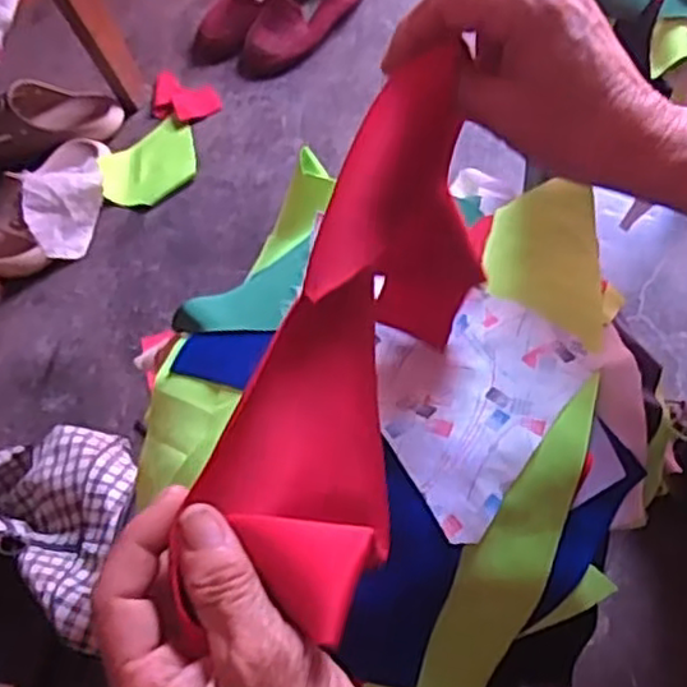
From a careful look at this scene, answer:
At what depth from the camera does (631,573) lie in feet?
2.419

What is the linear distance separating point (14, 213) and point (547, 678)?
0.833m

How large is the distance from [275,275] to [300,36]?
690 millimetres

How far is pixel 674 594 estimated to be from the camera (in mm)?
720

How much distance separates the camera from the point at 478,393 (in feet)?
1.612

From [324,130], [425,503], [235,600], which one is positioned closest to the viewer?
[235,600]

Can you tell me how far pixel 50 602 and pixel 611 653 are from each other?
1.607ft

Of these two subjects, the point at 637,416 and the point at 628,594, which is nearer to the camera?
the point at 637,416

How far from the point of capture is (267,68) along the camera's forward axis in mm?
1183

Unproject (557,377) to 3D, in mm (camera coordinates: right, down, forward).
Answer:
(131, 21, 492)

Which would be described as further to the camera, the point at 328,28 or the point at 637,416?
the point at 328,28

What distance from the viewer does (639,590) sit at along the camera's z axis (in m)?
0.726

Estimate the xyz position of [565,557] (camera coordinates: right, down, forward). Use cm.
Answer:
(13.2, 12.8, 47.4)

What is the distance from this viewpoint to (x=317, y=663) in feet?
0.839

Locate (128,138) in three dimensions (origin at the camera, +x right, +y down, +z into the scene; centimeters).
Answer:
(-28.5, -27.3, 117.4)

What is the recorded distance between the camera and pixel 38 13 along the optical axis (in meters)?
1.444

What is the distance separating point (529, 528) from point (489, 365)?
0.335ft

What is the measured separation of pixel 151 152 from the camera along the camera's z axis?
1126 millimetres

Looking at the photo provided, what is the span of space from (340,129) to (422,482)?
74.8 cm

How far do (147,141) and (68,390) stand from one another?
36.2cm

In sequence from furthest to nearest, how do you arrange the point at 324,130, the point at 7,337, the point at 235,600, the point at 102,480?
the point at 324,130 → the point at 7,337 → the point at 102,480 → the point at 235,600

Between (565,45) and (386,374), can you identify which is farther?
(386,374)

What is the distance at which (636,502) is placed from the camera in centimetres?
50.8
